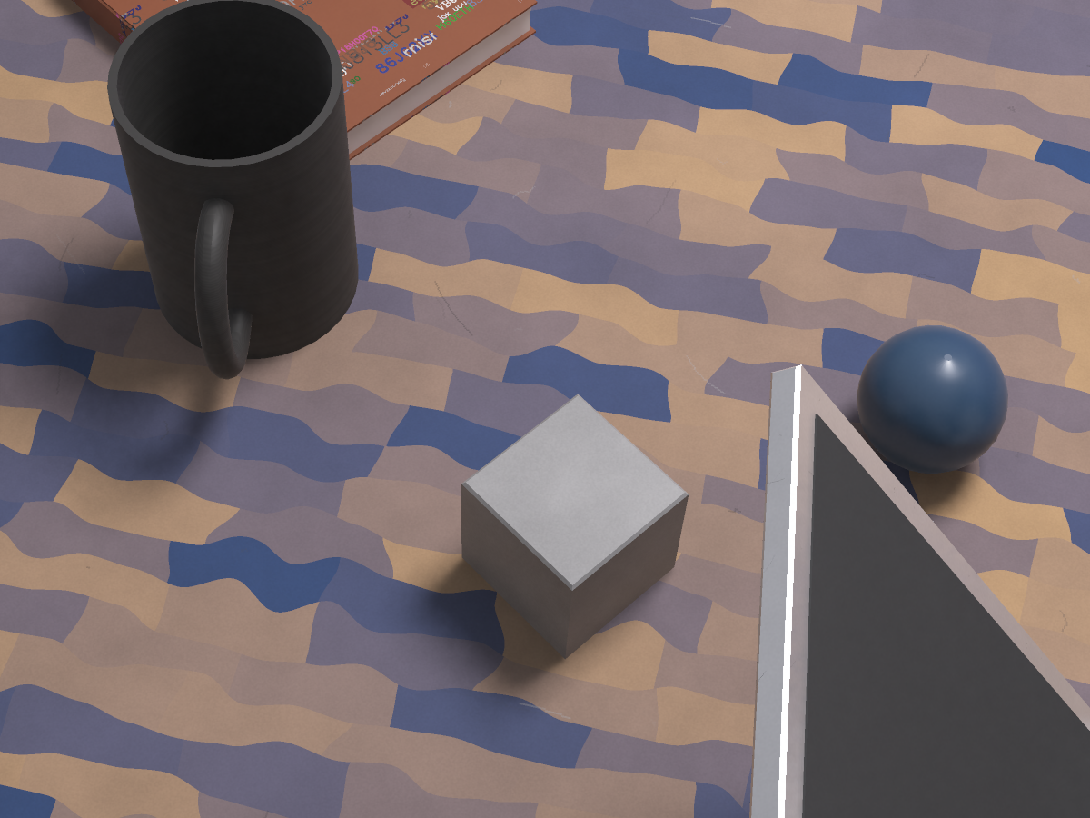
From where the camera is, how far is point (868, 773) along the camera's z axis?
0.414 metres

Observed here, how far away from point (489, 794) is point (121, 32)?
34.5 centimetres

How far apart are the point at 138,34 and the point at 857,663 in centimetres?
32.2

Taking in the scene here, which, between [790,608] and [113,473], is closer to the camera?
[790,608]

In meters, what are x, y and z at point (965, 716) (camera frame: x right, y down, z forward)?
(0.108, 0.079, 0.475)

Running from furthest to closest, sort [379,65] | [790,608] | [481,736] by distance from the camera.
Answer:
[379,65] → [481,736] → [790,608]

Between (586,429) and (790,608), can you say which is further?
(586,429)

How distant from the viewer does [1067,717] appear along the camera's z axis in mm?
549

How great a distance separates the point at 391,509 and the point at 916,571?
0.214 m

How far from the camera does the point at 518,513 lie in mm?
568

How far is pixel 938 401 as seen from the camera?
60.1cm

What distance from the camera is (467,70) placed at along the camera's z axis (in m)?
0.731

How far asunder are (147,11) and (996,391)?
358mm

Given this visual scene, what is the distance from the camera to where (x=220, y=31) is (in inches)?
24.30

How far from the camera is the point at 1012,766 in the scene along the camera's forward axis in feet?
1.632

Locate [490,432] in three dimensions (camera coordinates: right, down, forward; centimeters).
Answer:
(-1.9, 0.8, 64.3)

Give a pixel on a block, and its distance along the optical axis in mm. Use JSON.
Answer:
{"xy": [571, 524], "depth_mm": 566}

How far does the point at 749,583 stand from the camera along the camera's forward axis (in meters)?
0.614
